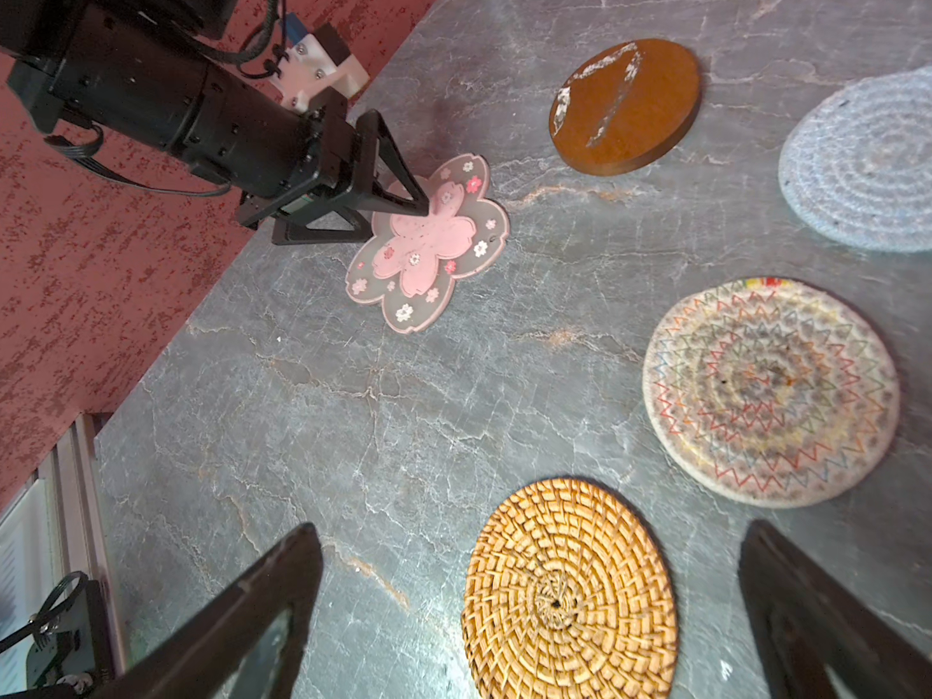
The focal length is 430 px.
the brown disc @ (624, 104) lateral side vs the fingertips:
right
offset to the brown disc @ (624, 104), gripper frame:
7.6 cm right; 7.0 cm up; 27.1 cm forward
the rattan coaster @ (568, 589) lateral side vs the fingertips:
right
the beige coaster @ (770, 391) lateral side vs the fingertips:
right
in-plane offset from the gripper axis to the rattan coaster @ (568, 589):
2.3 cm right; 12.0 cm down
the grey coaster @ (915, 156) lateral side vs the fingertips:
right
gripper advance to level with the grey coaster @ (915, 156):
16.0 cm
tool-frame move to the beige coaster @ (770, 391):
11.9 cm right; 3.8 cm down; 10.1 cm forward
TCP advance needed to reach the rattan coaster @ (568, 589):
6.5 cm
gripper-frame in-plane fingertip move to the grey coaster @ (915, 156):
20.0 cm right; 5.3 cm up
